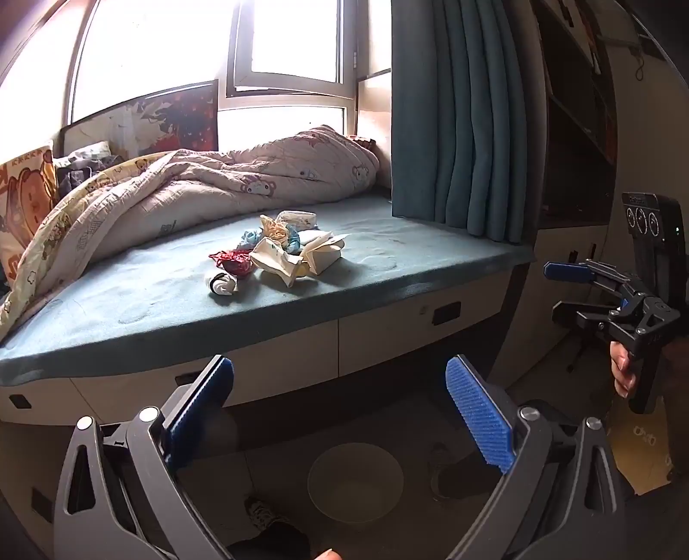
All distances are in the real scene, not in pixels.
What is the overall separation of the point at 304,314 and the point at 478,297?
42.2 centimetres

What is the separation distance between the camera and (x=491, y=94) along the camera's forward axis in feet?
1.403

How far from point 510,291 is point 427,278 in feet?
1.276

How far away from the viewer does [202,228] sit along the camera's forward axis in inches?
25.14

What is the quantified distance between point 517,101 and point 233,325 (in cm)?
75.2

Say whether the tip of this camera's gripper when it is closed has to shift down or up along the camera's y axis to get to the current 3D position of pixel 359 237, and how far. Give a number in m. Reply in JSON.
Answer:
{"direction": "up", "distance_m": 0.139}

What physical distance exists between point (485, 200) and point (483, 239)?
0.311 feet

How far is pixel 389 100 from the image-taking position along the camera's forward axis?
0.840 metres

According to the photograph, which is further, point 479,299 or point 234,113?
point 234,113

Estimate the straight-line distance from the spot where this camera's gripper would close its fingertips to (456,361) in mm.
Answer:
56

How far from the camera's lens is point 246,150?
0.817 m

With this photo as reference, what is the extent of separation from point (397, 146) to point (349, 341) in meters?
0.495

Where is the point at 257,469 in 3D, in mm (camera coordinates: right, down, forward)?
(-300, 650, 747)

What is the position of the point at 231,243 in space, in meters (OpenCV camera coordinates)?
(-0.241, -0.094, 0.540)

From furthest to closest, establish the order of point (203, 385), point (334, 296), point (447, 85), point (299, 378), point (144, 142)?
1. point (144, 142)
2. point (447, 85)
3. point (299, 378)
4. point (334, 296)
5. point (203, 385)

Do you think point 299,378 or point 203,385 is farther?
point 299,378

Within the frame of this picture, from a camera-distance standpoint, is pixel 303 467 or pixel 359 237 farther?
pixel 303 467

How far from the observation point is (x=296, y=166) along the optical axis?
0.754 meters

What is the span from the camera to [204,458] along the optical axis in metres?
0.737

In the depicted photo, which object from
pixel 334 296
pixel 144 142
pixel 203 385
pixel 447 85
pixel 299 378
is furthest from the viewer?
pixel 144 142

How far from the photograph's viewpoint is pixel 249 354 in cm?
34.5

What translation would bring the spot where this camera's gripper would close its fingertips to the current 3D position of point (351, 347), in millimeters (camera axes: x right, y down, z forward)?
(16, 65, 296)

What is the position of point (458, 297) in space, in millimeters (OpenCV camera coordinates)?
(244, 23, 515)

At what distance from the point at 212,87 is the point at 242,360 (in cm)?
105.5

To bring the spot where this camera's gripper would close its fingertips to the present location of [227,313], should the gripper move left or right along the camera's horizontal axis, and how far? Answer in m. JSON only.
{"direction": "left", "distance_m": 0.136}

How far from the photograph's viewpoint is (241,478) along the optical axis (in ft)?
2.302

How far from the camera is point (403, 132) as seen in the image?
574mm
